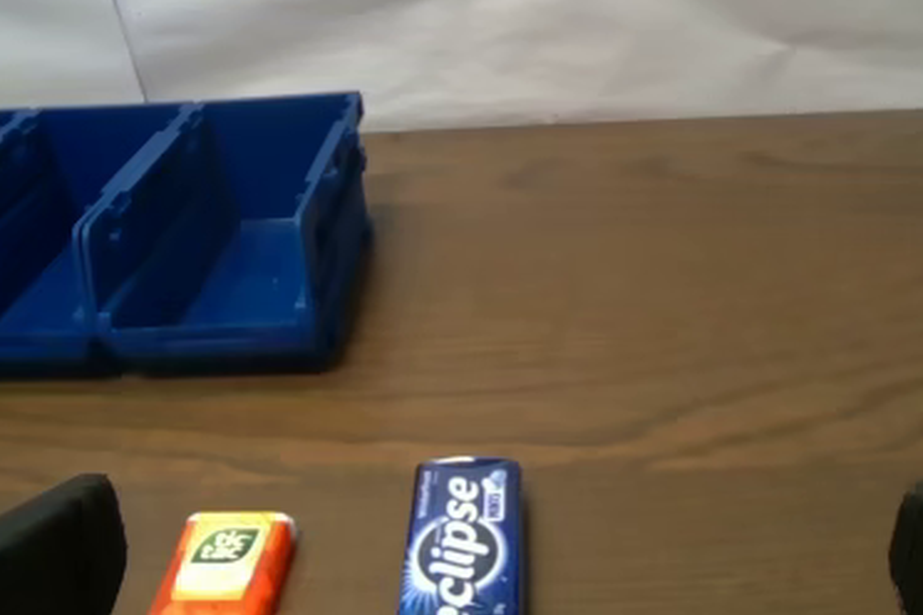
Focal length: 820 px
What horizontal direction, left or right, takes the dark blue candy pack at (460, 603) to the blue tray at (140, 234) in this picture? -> left
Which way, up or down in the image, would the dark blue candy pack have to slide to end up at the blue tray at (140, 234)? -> up
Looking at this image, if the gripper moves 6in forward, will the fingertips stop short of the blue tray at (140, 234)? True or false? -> True.
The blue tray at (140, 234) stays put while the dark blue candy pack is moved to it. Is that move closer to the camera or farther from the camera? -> farther
